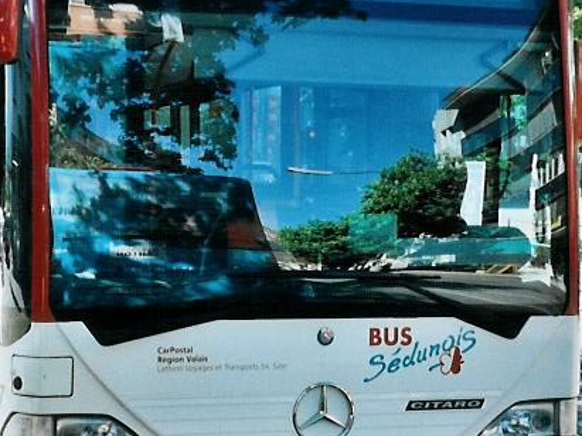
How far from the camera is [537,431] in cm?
622

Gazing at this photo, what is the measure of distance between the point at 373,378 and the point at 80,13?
1947 millimetres

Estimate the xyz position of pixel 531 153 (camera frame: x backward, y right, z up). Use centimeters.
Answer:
(-616, 106, 28)

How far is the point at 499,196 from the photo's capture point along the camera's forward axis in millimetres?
6068

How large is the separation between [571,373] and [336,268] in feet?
4.18

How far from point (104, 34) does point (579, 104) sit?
2221mm

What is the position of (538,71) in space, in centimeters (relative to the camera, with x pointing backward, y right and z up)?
(-617, 109, 65)

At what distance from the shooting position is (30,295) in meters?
5.51

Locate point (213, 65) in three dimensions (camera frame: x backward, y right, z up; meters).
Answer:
(-5.67, -0.32, 0.62)

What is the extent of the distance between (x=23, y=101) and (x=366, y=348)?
1752 mm

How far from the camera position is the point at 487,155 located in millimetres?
6036

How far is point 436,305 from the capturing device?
598 centimetres

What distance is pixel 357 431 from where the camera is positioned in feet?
19.4

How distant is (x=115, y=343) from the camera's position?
5584 mm

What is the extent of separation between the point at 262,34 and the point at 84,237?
1.11 metres

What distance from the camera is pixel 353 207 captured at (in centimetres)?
574

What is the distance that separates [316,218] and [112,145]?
2.89 feet

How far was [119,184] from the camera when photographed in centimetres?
553
